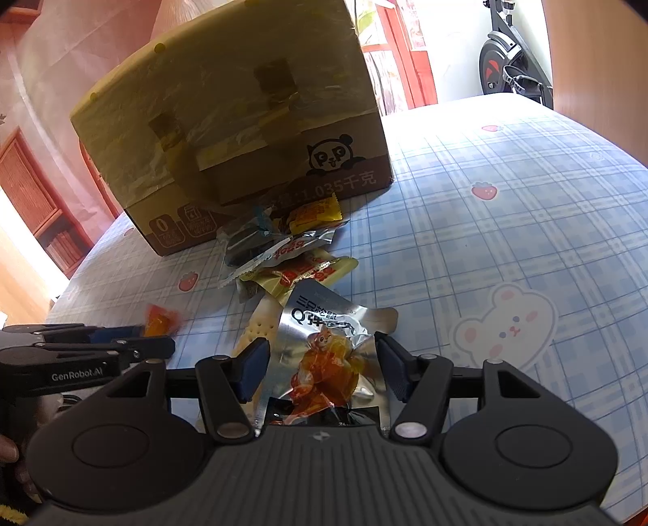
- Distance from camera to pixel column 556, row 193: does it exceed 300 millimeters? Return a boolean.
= false
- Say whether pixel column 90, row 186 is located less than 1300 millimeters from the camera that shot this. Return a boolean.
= true
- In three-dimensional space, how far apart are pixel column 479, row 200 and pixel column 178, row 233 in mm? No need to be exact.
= 309
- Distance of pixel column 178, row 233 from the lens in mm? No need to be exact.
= 316
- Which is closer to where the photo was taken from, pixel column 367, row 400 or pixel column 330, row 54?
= pixel column 367, row 400
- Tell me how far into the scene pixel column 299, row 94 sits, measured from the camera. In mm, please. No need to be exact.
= 218
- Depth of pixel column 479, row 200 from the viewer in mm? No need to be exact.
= 225
